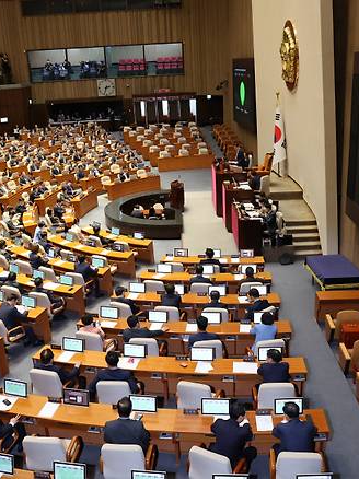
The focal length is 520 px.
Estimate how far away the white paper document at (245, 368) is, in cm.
808.6
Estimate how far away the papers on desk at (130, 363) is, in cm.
848.0
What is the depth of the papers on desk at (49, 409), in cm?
735.2
